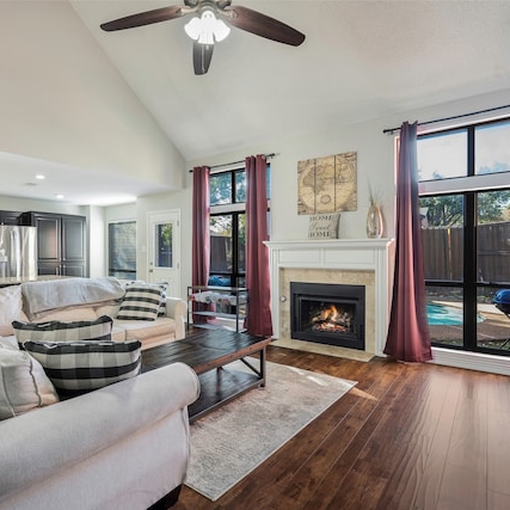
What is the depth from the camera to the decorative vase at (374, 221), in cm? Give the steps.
Opposite edges: (375, 204), (375, 238)
Physical size across the line of sight ≈ 39.2 cm
Apparent size = 238 - 204 = 34 px
Focal length ≈ 360 px
Distance from the camera = focal length × physical size / apparent size = 360 × 39.2 / 34 = 415.1 cm
